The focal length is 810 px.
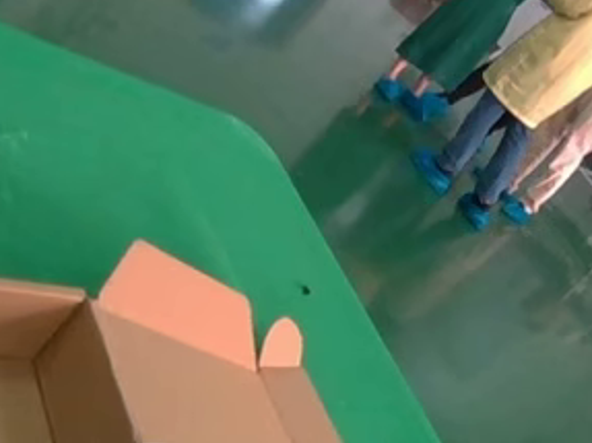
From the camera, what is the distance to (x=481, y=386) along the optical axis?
2.461 meters

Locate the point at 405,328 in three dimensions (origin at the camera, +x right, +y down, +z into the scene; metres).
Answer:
(0.333, 0.321, 2.458)

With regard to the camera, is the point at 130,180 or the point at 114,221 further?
the point at 130,180

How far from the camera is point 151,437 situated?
423 millimetres

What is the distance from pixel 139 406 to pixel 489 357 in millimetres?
2354

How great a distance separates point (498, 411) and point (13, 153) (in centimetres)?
207.5

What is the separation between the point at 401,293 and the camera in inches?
102.92

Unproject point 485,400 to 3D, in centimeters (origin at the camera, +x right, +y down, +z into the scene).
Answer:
(56.8, 53.5, 241.4)

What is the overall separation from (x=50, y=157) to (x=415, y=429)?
354 mm

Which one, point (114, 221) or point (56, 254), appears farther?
point (114, 221)

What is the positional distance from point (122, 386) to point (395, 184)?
2943 millimetres

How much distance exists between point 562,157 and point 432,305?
161.1 cm

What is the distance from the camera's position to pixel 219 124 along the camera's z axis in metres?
0.847

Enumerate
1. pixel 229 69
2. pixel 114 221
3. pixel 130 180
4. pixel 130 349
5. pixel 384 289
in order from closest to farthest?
pixel 130 349
pixel 114 221
pixel 130 180
pixel 384 289
pixel 229 69

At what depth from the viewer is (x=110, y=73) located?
771 mm

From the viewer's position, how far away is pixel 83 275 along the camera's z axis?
55.7 cm

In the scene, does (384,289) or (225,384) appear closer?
(225,384)

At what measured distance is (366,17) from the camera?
512.8cm

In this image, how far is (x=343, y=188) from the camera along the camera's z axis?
297.3 centimetres

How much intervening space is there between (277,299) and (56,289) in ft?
0.849

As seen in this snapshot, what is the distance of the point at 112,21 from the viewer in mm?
2909

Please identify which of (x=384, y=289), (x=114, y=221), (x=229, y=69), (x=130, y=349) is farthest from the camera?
(x=229, y=69)

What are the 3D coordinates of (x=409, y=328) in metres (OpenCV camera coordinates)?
(0.348, 0.324, 2.476)
